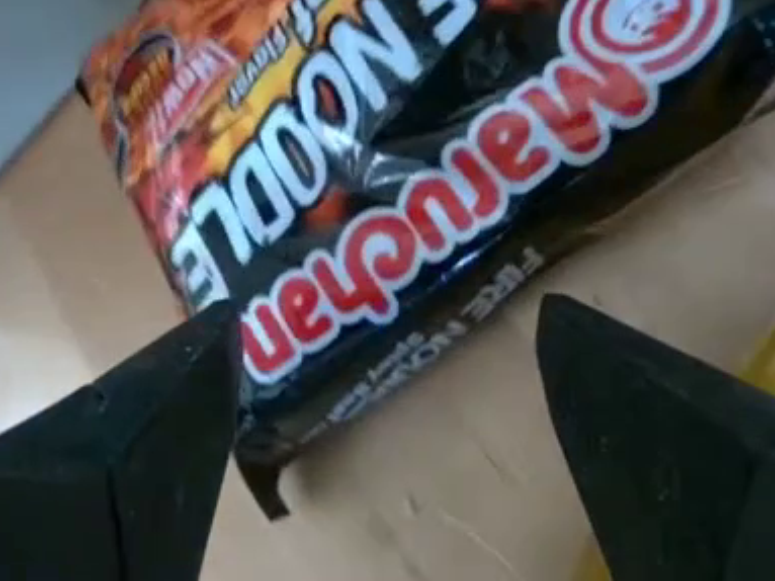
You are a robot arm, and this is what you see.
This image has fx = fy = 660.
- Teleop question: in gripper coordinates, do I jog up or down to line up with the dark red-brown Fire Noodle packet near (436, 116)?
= up
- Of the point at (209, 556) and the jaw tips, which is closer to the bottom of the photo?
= the point at (209, 556)
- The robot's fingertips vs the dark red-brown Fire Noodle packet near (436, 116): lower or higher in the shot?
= lower
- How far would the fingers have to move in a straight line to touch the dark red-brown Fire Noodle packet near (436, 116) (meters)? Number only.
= 0.035
